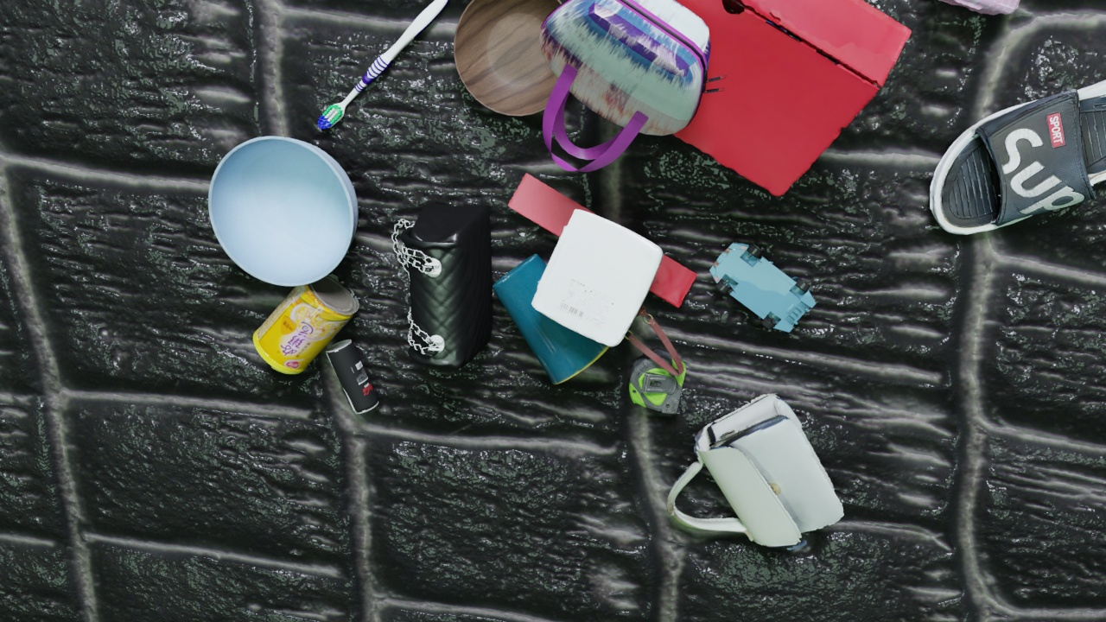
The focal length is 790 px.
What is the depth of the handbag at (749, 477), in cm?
86.5
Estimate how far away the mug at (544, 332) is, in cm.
82.5
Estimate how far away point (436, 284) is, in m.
0.742
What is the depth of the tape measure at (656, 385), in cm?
85.4
